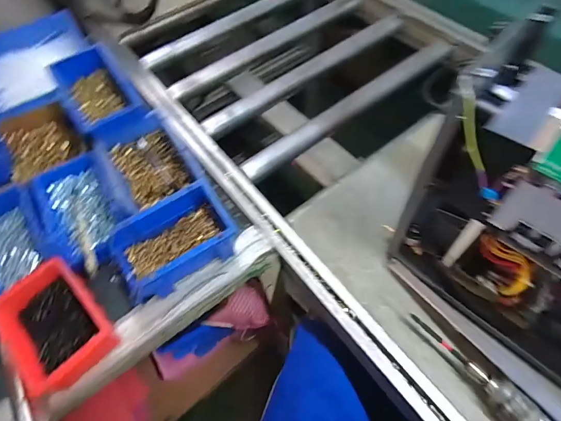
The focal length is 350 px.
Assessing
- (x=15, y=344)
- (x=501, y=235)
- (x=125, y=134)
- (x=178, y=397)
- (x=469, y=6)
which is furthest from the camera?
(x=469, y=6)

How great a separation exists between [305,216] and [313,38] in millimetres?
870

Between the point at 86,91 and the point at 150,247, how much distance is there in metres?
0.324

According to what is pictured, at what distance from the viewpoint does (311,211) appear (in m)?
0.576

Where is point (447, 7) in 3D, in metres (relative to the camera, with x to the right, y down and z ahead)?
(0.437, -0.530, 0.890)

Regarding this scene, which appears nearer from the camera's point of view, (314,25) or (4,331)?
(4,331)

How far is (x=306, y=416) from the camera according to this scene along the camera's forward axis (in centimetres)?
49.9

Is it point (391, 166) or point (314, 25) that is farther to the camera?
point (314, 25)

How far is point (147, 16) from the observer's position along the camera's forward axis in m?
0.905

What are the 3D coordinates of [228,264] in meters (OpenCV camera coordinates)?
(-0.076, 0.078, 0.515)

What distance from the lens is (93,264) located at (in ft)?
1.594

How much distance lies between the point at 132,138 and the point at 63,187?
0.129m

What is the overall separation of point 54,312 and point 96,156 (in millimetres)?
239

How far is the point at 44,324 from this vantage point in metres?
0.474

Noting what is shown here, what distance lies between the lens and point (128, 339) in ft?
1.541

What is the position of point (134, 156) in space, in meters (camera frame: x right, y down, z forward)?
(-0.243, -0.092, 0.589)

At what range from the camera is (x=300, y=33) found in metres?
0.889

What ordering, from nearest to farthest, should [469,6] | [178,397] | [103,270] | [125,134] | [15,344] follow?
[15,344], [103,270], [125,134], [178,397], [469,6]

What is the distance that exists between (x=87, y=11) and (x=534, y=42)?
1063 millimetres

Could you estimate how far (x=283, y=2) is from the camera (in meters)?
1.008

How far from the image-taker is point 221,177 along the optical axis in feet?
2.088

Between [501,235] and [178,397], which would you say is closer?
[501,235]

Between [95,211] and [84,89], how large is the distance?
0.774 feet
